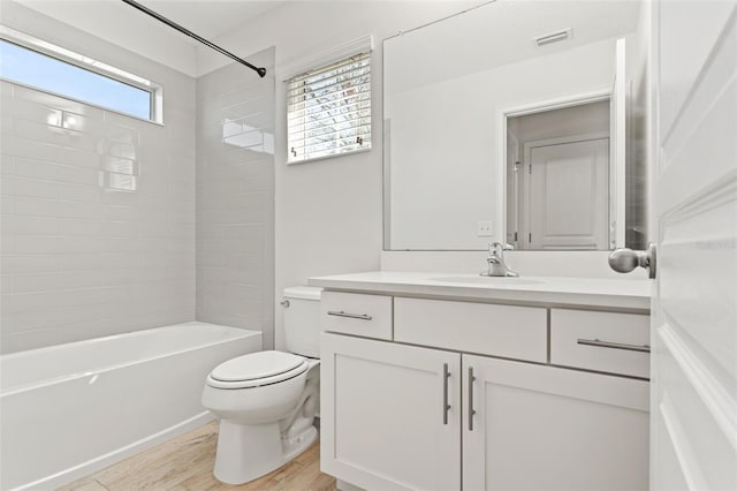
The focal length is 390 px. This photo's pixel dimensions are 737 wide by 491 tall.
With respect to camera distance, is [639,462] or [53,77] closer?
[639,462]

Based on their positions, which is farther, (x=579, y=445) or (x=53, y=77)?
(x=53, y=77)

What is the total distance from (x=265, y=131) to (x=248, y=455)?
1886 millimetres

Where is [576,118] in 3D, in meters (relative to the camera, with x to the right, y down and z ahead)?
(0.82, -0.50, 1.56)

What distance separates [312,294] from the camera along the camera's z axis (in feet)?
7.04

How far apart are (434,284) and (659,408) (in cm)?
74

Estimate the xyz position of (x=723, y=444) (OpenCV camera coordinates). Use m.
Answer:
(0.24, 0.13, 0.26)

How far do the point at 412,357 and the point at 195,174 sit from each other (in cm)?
243

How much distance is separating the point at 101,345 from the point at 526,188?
255cm

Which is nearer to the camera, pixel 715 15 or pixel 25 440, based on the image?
pixel 715 15

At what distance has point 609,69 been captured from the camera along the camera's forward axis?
1506 mm

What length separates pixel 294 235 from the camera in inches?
96.5

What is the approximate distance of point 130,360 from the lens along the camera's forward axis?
8.24 ft

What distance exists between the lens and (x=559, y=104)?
1590 mm

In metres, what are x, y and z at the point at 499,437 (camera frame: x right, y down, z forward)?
(0.39, 0.57, 1.18)

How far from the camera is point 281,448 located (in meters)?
1.86

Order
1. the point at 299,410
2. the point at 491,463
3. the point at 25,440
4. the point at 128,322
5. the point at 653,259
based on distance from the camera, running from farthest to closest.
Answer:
the point at 128,322 → the point at 299,410 → the point at 25,440 → the point at 491,463 → the point at 653,259

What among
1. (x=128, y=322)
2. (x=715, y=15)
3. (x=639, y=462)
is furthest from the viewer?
(x=128, y=322)

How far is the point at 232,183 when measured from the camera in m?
2.79

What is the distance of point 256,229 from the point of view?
2.63 m

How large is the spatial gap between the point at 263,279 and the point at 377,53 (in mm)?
1529

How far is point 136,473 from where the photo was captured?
1786mm

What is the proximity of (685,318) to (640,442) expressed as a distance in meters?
0.81
